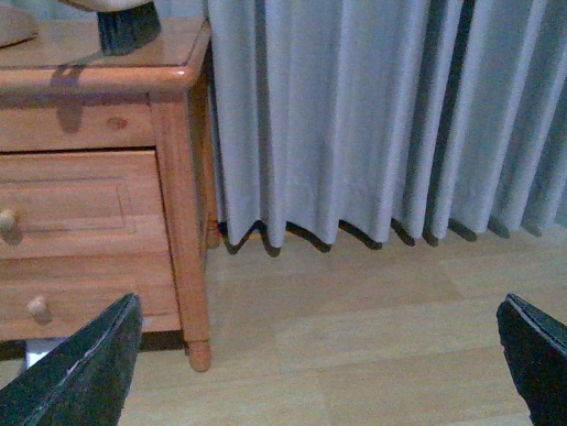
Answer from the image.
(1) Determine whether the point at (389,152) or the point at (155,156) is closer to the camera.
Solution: The point at (389,152) and the point at (155,156) differ in depth, and the closer of them is the point at (155,156).
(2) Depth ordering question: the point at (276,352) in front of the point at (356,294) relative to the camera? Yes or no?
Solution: yes
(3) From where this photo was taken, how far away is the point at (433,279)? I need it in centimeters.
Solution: Measured from the camera, the point at (433,279) is 97.1 centimetres away.
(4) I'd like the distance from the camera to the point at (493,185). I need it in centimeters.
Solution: The point at (493,185) appears at a camera distance of 95.3 centimetres.
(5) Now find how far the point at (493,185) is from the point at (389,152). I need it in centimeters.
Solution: The point at (493,185) lies at a distance from the point at (389,152) of about 25.9 centimetres.
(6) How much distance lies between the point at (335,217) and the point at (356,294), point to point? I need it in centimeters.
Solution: The vector from the point at (335,217) to the point at (356,294) has a length of 17.0 centimetres.
